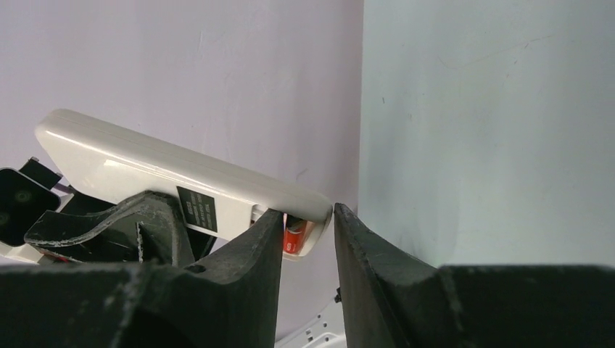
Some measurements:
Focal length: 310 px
- closer to viewer pixel 97,50 vs pixel 353,112: pixel 97,50
- closer to viewer pixel 157,217 vs pixel 380,204: pixel 157,217
- pixel 378,201 camera distance: 64cm
- depth at pixel 243,122: 67cm
